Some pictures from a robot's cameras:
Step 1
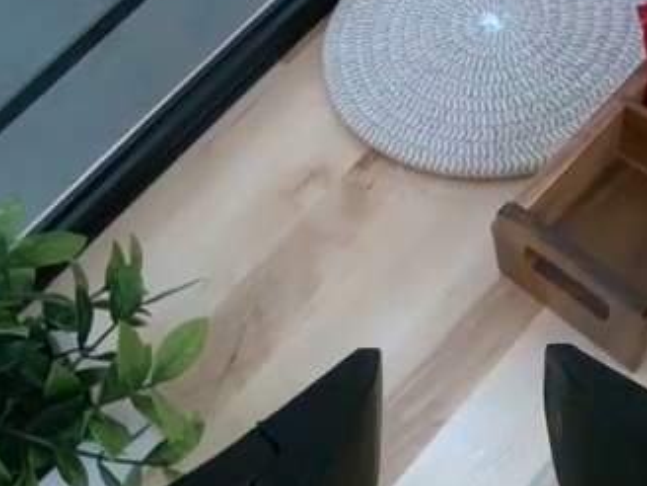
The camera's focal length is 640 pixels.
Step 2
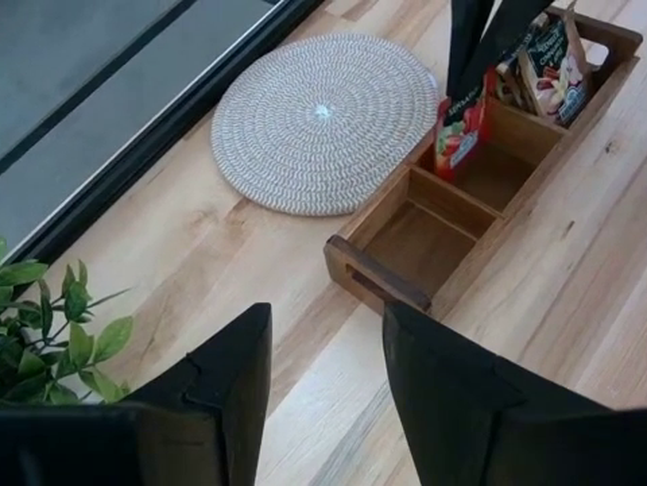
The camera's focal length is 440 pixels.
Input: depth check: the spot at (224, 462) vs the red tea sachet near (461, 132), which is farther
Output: red tea sachet near (461, 132)
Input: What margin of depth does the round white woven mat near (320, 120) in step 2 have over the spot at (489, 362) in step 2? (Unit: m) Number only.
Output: 0.300
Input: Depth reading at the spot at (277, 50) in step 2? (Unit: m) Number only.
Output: 0.421
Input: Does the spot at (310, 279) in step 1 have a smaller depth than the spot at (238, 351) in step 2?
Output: no
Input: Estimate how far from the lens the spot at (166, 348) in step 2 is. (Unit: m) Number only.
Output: 0.306
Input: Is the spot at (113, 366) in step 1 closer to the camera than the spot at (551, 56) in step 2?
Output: yes
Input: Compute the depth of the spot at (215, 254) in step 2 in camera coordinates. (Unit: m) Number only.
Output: 0.336
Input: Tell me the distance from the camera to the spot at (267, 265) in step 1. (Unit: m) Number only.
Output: 0.344
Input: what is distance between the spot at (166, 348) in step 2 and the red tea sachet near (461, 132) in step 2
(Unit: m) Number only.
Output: 0.250
